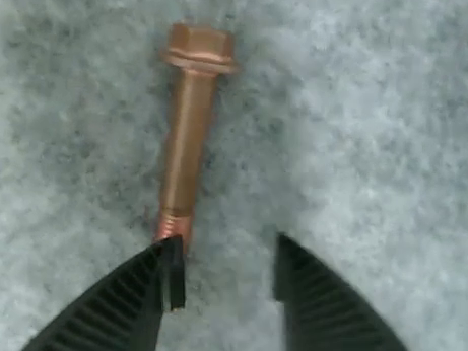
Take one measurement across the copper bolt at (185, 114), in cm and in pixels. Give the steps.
Actual size ≈ 4.8 cm
Opposite edges: (160, 204), (209, 29)
Apparent size = √((209 - 160)² + (204 - 29)²) = 182 px
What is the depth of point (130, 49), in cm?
12.0
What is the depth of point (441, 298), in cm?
13.5
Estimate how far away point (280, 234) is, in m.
0.130
